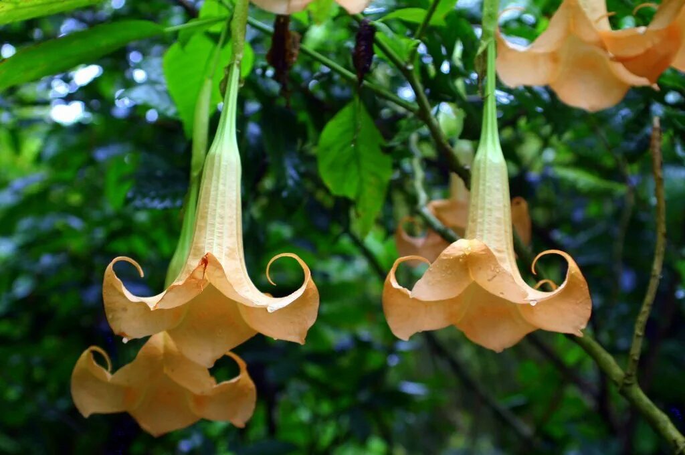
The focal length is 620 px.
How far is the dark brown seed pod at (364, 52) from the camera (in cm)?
77.2
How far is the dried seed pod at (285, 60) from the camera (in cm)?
79.1
